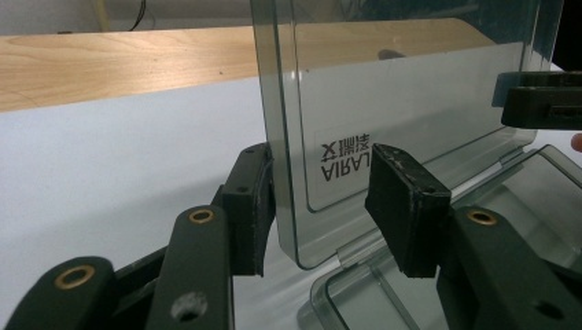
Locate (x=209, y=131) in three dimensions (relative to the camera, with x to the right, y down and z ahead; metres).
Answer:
(-0.048, -0.020, 0.179)

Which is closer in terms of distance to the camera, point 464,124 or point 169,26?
point 464,124

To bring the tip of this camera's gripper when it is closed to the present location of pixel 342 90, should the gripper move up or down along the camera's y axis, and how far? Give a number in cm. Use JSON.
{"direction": "up", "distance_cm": 3.2}

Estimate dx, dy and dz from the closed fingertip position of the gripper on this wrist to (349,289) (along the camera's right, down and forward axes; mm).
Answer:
(18, 53, 28)

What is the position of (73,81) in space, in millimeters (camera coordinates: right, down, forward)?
(-148, -56, 202)

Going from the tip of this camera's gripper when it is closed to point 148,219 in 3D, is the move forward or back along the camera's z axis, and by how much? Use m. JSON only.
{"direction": "forward", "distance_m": 0.026}

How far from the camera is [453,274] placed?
0.069 m

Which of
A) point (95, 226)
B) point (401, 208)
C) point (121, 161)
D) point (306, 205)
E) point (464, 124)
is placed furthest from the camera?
point (464, 124)

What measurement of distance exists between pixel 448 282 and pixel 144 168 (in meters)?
0.142

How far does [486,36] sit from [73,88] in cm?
26.4

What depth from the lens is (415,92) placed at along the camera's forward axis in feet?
0.467

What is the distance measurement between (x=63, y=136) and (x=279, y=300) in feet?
0.448

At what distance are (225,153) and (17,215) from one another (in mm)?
96

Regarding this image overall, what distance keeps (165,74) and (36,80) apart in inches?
3.16

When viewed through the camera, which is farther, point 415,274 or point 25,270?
point 25,270

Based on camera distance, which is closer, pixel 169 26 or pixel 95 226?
pixel 95 226

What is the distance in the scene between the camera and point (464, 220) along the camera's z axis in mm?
69

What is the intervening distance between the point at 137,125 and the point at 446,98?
175mm

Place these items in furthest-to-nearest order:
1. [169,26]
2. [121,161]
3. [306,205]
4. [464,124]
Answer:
1. [169,26]
2. [464,124]
3. [121,161]
4. [306,205]

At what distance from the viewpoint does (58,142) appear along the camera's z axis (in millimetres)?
150

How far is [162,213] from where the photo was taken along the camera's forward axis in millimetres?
141

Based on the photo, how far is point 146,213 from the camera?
13.9 cm

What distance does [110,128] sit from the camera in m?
0.163

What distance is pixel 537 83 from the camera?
0.189m

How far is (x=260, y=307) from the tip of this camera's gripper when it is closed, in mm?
61

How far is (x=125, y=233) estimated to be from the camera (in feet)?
0.432

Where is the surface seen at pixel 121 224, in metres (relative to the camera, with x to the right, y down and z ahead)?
(-0.076, 0.027, 0.133)
